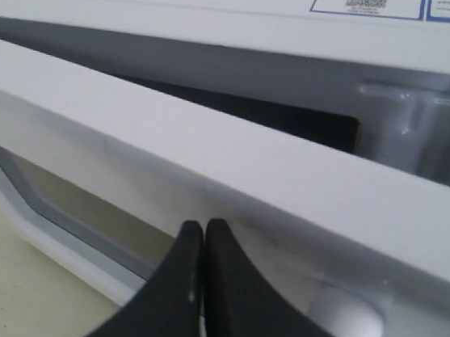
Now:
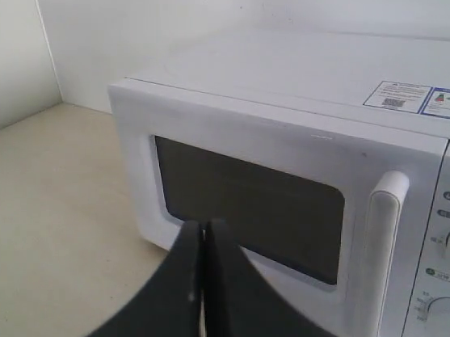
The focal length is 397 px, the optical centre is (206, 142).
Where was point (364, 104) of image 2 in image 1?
[313, 10]
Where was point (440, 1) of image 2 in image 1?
out of view
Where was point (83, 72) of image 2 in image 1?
out of view
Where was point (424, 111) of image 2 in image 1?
[431, 11]
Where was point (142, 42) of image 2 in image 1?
out of view
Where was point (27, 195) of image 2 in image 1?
out of view
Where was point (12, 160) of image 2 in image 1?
out of view
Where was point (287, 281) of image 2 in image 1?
hidden
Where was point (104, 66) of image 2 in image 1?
out of view
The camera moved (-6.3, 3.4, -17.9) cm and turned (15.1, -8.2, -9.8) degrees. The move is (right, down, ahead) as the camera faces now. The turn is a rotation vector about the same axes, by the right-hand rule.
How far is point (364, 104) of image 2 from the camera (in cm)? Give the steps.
Match in image 1: (313, 10)
Lens distortion: small
Without the rotation = (313, 10) rotated by (-15.1, 8.2, 9.8) degrees = (383, 140)
Shift in y = 140 − 104 = 36 px
Pixels from centre = 140 − 142 = -2 px
Depth = (focal length × move down − pixels from centre × move ahead) ÷ shift = (397 × 3.4 − (-2) × (-17.9)) ÷ 36 = (1349.8 − 35.8) ÷ 36 = 1314 ÷ 36 = 36.5 cm
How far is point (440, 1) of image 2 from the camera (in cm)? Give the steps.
Match in image 1: out of view, so can't triangulate
Depth by eye ≈ 49.4 cm
